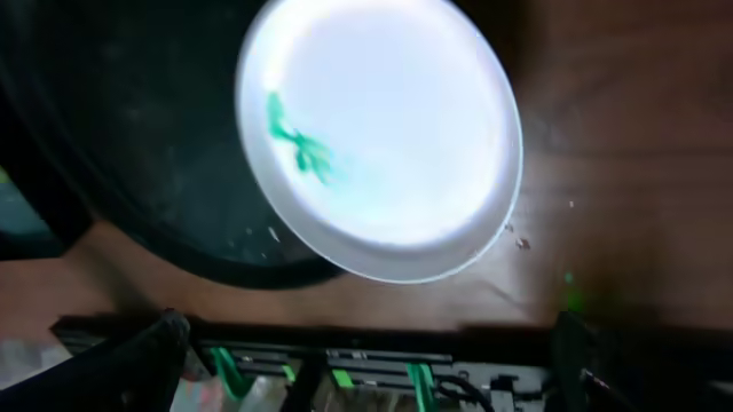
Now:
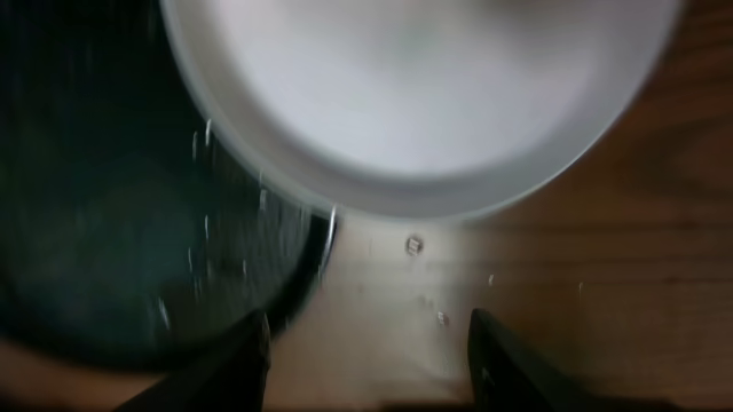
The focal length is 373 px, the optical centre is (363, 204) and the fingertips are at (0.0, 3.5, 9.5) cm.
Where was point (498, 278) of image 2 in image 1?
[579, 202]
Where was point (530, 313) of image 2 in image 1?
[609, 237]
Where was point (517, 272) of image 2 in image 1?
[595, 197]
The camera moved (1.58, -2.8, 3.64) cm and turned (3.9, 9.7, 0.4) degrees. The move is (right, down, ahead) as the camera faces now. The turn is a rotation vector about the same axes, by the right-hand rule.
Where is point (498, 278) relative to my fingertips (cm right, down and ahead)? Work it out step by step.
Match in image 1: (579, 202)
Lens distortion: small
Without the rotation = (579, 202) rotated by (-3.9, -9.7, -0.4) degrees = (502, 225)
Disparity in y = 225 - 278 = -53 px
Pixels from centre = 225 - 204 = 21 px
Depth = (focal length * move down - pixels from centre * move ahead) / disparity = (373 * (-2.8) - 21 * 3.64) / (-53) = (-1044.4 - 76.44) / (-53) = -1120.84 / (-53) = 21.1 cm
Right of the camera = (x - centre x) * depth / focal length = (498 - 363) * 21.1 / 373 = 7.6 cm
Down from the camera = (y - centre y) * depth / focal length = (278 - 204) * 21.1 / 373 = 4.2 cm
From the fingertips = (right, down, depth) - fingertips = (7.6, 4.2, 21.1) - (0.0, 3.5, 9.5) = (7.6, 0.7, 11.6) cm
Between the fingers? no
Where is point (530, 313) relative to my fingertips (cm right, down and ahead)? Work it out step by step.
Match in image 1: (609, 237)
Lens distortion: small
Without the rotation = (609, 237) rotated by (-3.9, -9.7, -0.4) degrees = (529, 257)
Disparity in y = 257 - 313 = -56 px
Pixels from centre = 257 - 204 = 53 px
Depth = (focal length * move down - pixels from centre * move ahead) / disparity = (373 * (-2.8) - 53 * 3.64) / (-56) = (-1044.4 - 192.92) / (-56) = -1237.32 / (-56) = 22.1 cm
Right of the camera ~ 10.0 cm
Down from the camera ~ 6.5 cm
From the fingertips = (right, down, depth) - fingertips = (10.0, 6.5, 22.1) - (0.0, 3.5, 9.5) = (10.0, 3.0, 12.6) cm
Between the fingers? no
